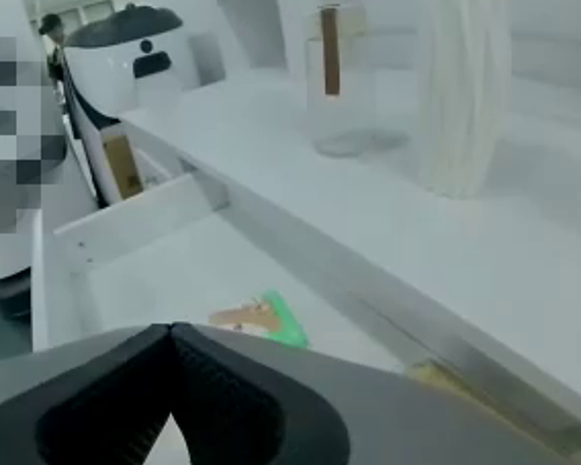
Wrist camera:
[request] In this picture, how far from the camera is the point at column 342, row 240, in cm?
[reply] 24.5
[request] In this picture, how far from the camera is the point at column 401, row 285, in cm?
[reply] 21.4
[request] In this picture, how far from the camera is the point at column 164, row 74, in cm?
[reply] 104.2
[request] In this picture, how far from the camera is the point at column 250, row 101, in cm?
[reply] 59.4
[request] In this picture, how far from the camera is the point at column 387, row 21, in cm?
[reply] 67.8
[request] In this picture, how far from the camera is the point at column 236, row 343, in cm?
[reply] 10.2
